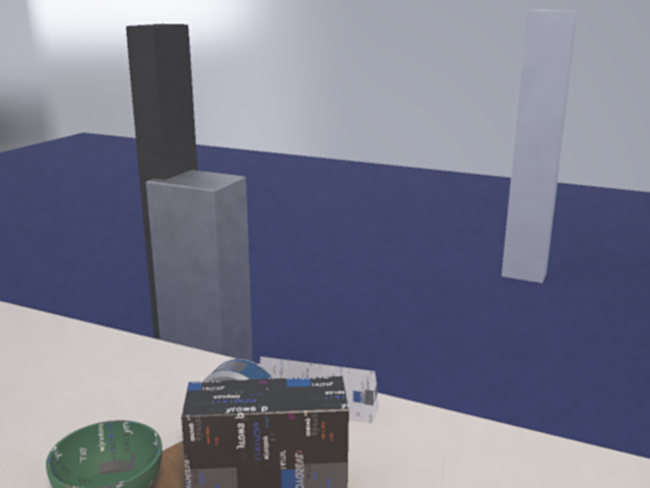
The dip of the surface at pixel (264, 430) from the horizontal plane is 90°.
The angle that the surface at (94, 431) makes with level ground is 83°.
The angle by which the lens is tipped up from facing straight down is 70°.
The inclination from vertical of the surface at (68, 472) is 35°.
